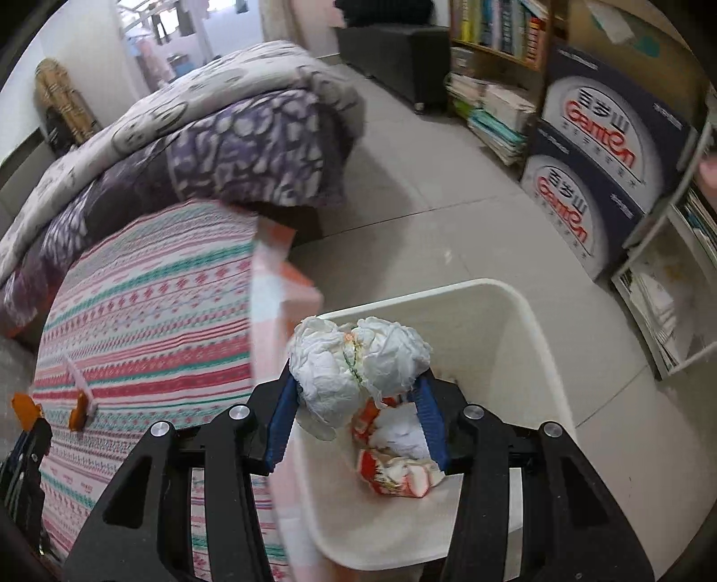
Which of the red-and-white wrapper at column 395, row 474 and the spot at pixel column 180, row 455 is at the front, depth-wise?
spot at pixel column 180, row 455
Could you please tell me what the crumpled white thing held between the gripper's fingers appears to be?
It appears to be a crumpled piece of used tissue.
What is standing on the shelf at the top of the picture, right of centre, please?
A row of books
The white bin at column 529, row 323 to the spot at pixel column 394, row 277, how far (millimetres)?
371
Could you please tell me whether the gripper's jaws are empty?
No, the gripper is holding something white and crumpled.
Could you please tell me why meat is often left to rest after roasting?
Resting helps the meat keep more of its juices when it is sliced.
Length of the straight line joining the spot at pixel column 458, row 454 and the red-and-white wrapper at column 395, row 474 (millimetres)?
306
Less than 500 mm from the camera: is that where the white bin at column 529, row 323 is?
Yes
